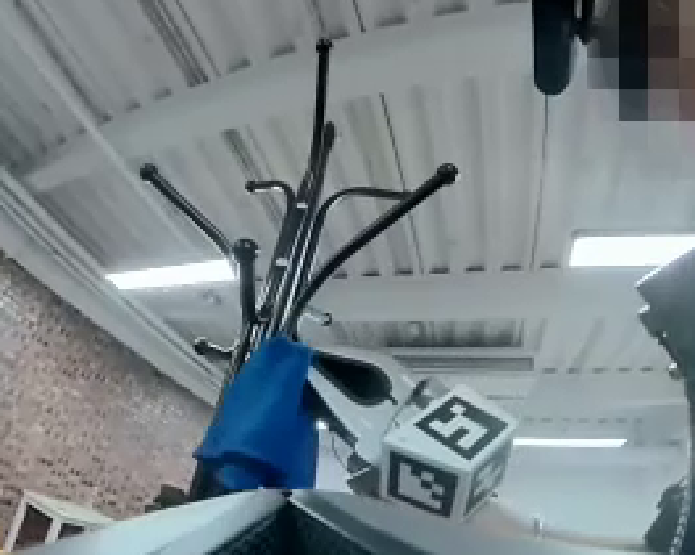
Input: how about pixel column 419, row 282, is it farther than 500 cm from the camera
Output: Nope
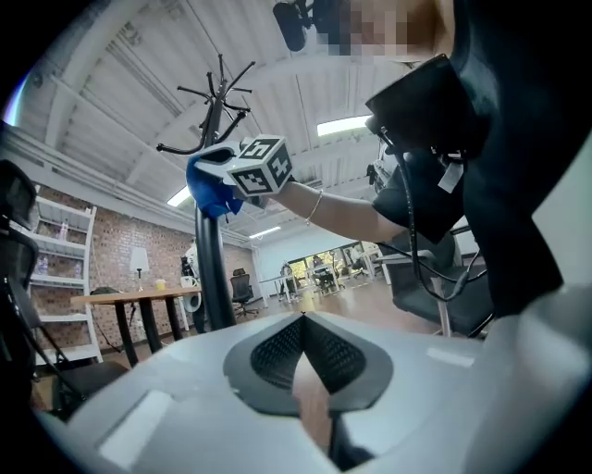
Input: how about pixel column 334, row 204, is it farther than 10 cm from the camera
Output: Yep
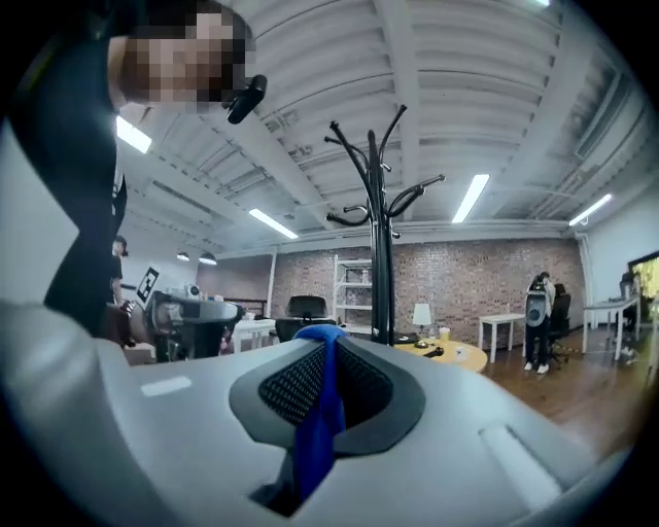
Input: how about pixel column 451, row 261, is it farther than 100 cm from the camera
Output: Yep
